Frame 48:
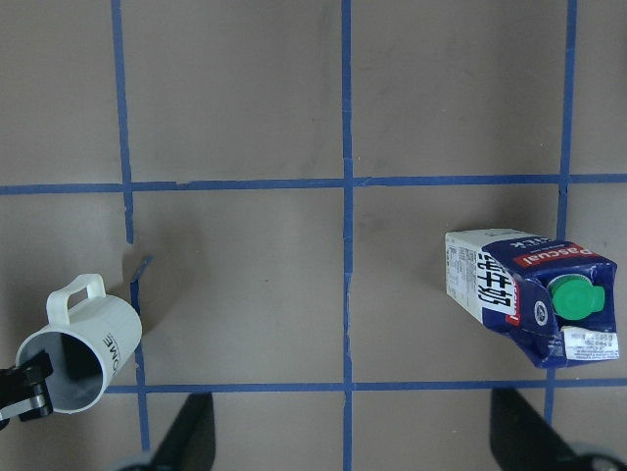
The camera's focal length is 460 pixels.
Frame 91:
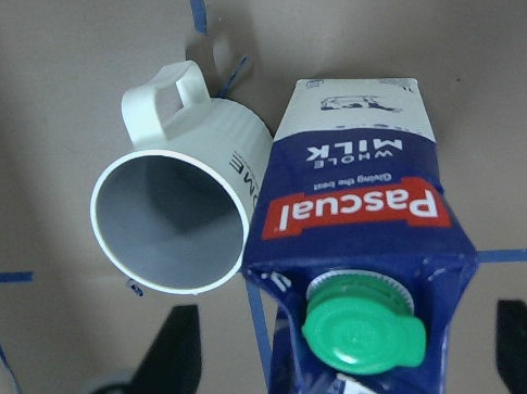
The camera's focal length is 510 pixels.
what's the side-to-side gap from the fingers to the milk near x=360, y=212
Right by 0.2 in
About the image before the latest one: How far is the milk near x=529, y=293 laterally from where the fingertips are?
Right by 5.9 in
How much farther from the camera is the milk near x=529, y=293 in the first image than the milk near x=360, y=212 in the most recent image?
7.3 in
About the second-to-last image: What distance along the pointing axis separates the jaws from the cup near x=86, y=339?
9.8 in
